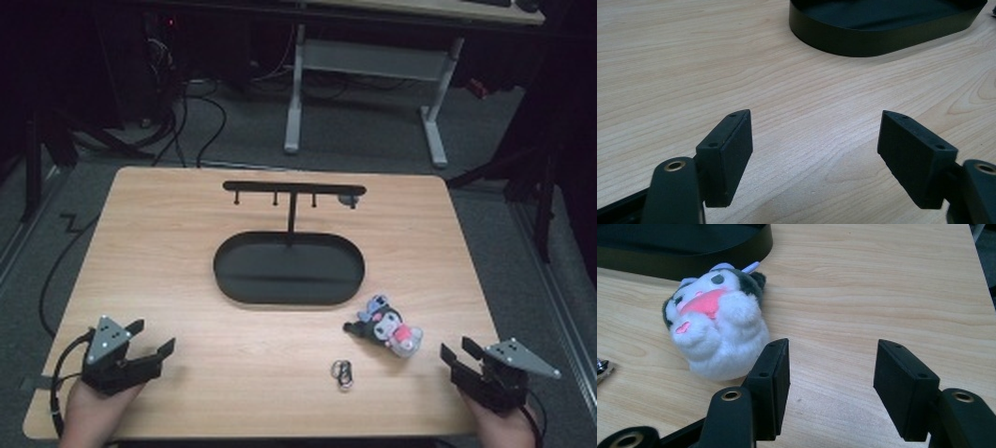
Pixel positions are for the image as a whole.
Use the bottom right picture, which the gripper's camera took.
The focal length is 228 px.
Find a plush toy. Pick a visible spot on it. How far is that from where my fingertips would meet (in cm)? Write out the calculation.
Where the fingertips would meet: pixel (832, 366), depth ≈ 11.2 cm
Plush toy: pixel (716, 325), depth ≈ 12.3 cm
Ahead = object depth - fingertip depth = 12.3 - 11.2 = 1.1 cm
Right of the fingertips ≈ -6.2 cm
Down from the fingertips ≈ -2.1 cm
Distance = sqrt(ahead^2 + right^2 + down^2) = sqrt(1.1^2 + (-6.2)^2 + (-2.1)^2) = 6.6 cm
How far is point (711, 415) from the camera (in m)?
0.062
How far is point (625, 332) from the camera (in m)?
0.200
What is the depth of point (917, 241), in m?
0.287
